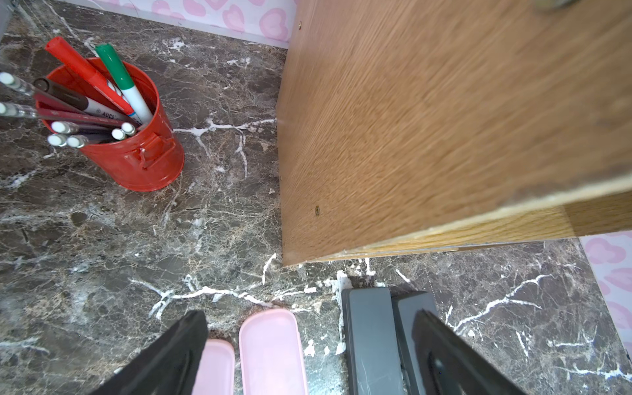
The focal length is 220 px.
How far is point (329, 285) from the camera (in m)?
0.331
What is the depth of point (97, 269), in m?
0.261
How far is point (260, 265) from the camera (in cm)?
31.2
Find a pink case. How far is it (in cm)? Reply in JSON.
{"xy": [271, 347], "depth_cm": 26.8}
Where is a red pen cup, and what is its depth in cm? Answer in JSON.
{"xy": [143, 161], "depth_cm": 23.2}
